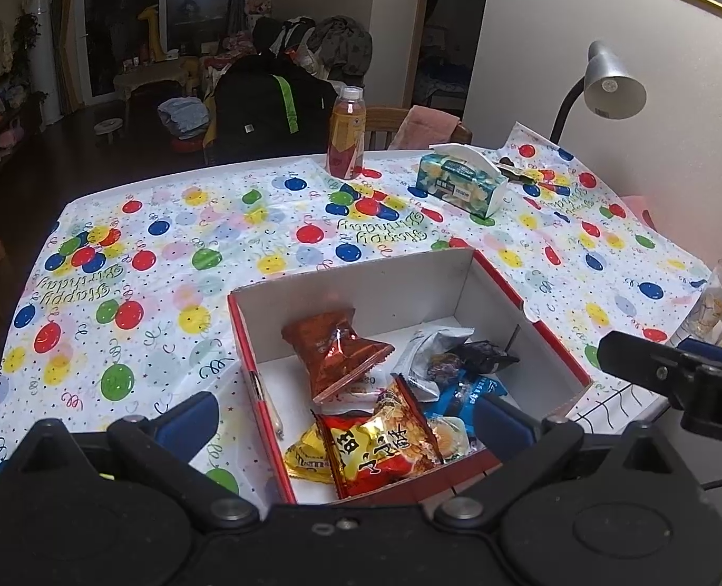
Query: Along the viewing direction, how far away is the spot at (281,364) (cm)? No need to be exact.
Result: 42 centimeters.
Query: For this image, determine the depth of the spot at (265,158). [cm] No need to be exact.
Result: 207 centimeters.
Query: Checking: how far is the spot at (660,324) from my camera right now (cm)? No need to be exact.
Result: 52 centimeters.
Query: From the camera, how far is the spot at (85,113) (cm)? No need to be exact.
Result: 329 centimeters.
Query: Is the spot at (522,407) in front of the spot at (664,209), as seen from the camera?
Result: Yes.
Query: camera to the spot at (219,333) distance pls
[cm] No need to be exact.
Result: 44 centimeters.
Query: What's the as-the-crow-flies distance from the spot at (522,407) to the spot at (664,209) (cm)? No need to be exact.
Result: 79 centimeters.
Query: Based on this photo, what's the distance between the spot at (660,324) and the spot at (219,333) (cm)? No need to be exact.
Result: 68 centimeters.
